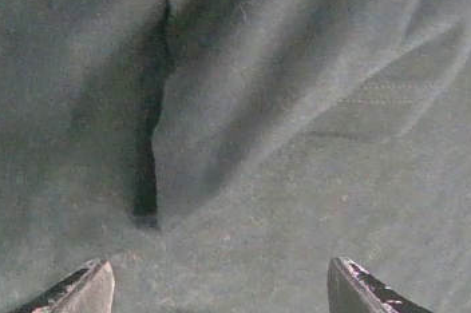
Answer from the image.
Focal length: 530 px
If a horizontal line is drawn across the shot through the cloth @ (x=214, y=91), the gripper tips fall below it.
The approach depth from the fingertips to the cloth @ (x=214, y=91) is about 0.06 m.
